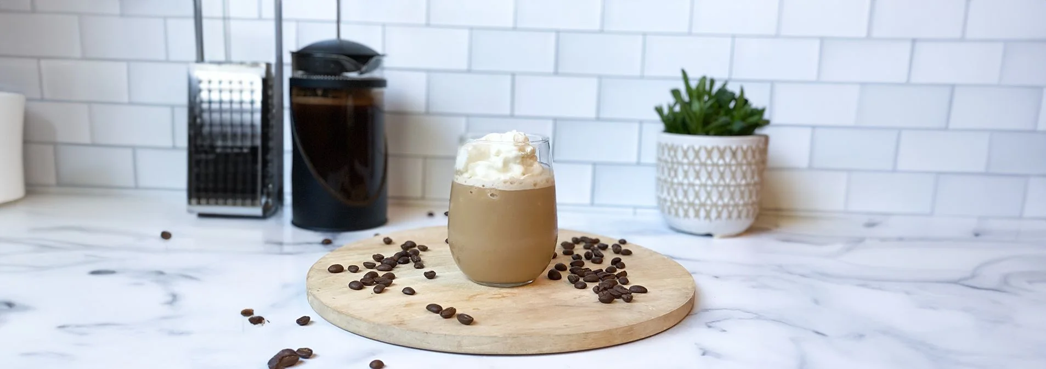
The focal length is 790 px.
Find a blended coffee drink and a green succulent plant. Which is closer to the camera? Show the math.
Blended coffee drink: pixel (503, 209), depth ~ 65.4 cm
Green succulent plant: pixel (710, 111), depth ~ 89.1 cm
Compare the depths: 65.4 < 89.1
Closer to the camera: blended coffee drink
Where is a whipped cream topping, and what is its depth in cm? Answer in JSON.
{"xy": [501, 163], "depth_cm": 65.1}
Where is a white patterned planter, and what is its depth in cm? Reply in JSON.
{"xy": [710, 182], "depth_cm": 88.8}
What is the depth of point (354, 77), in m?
0.860
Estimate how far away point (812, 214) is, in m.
1.039
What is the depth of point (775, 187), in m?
1.030
